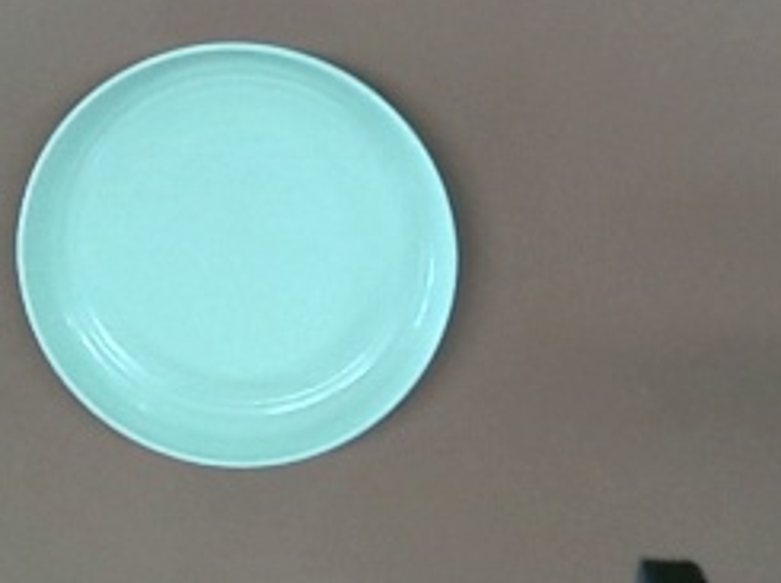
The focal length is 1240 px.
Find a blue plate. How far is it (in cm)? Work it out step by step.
Pixel: (234, 221)
Endpoints: (17, 256), (457, 256)
Span in the image = 457 - 17 = 440 px
True span ≈ 20.0 cm
Distance = focal length * true span / span in the image = 1240 * 20.0 / 440 = 56.4 cm
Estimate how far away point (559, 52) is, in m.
0.560
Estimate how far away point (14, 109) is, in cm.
57.4
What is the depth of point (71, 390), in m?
0.599
